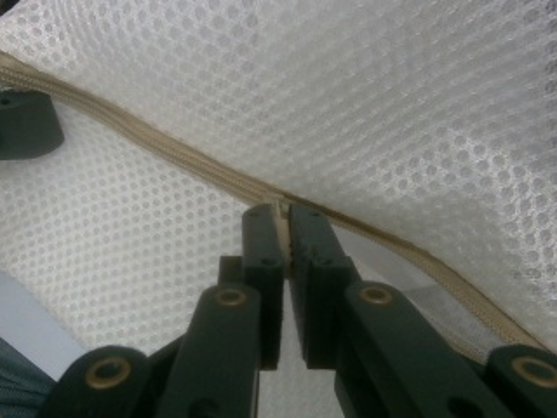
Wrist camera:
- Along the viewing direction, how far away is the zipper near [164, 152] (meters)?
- 0.124 meters.
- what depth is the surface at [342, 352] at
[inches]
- 3.0 inches.
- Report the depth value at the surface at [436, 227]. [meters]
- 0.120 meters.
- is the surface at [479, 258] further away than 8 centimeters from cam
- Yes.
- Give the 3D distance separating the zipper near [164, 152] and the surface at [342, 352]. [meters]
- 0.084 meters.
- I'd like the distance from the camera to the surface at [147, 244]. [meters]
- 0.132 meters.
